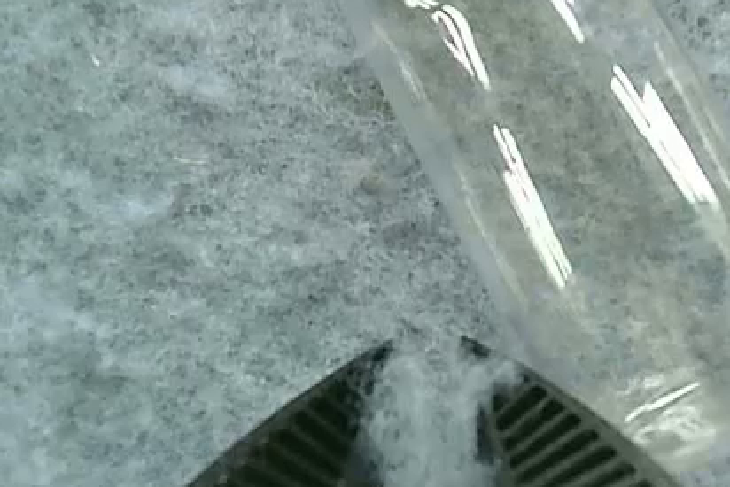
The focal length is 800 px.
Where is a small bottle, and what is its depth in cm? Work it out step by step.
Position in the image: (644, 275)
Edge pixels: (438, 192), (683, 53)
Apparent size = sqrt((683 - 438)**2 + (192 - 53)**2) = 282 px
Actual size ~ 5.0 cm
Depth = focal length * actual size / apparent size = 800 * 5.0 / 282 = 14.2 cm
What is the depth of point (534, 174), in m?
0.140
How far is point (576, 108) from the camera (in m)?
0.141
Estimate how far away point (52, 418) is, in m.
0.141
